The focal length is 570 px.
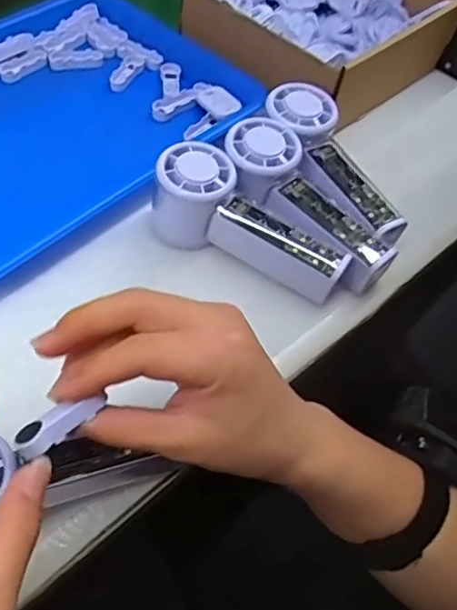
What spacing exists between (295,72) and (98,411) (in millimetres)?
383

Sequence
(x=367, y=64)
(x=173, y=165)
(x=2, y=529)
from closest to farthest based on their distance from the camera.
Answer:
(x=2, y=529), (x=173, y=165), (x=367, y=64)

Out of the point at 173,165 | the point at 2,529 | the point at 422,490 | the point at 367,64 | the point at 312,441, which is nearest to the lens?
the point at 2,529

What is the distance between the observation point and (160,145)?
0.507m

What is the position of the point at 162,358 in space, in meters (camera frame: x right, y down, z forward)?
(-0.031, 0.025, 0.260)

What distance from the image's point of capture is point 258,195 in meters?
0.448

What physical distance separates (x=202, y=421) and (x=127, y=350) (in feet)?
0.164

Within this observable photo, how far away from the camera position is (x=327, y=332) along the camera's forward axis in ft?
1.384

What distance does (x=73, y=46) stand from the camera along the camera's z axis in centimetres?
57.4

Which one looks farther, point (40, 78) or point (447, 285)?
point (447, 285)

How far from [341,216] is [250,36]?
0.214m

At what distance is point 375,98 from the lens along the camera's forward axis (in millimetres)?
635

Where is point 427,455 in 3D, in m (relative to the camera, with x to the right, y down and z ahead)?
(0.119, 0.093, 0.357)

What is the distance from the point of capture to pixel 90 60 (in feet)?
1.867

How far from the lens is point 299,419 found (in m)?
0.309

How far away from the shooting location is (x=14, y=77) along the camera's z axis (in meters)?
0.542

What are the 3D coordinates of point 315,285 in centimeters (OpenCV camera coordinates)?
(6.0, -1.2, 42.2)

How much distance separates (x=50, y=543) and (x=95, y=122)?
14.71 inches

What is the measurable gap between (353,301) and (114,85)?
0.306 metres

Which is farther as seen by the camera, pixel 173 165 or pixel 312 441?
pixel 173 165

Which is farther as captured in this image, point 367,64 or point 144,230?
point 367,64

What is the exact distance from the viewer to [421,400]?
1.213ft

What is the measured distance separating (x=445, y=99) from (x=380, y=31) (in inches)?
3.83
